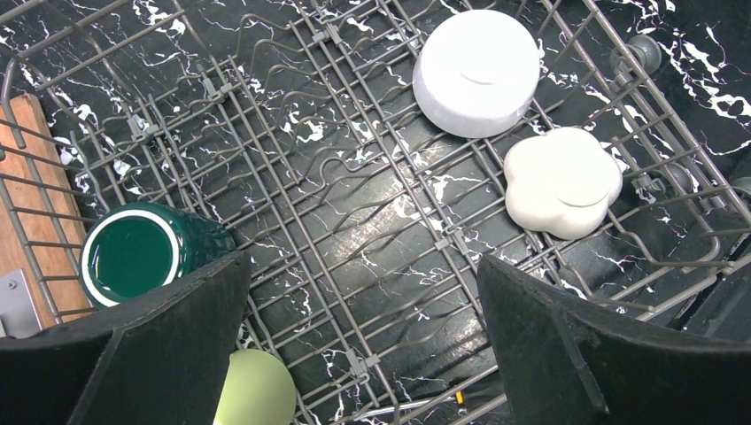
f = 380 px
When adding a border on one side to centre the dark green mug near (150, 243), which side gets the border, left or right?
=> Left.
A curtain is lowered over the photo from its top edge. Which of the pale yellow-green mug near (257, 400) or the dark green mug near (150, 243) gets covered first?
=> The dark green mug.
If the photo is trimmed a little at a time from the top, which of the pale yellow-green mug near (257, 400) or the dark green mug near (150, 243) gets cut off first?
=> The dark green mug.
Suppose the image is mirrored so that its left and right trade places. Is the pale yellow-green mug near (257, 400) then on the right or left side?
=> Right.
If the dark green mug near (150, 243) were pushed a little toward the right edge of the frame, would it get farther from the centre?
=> No.
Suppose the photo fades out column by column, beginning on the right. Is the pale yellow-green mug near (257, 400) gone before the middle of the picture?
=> No.
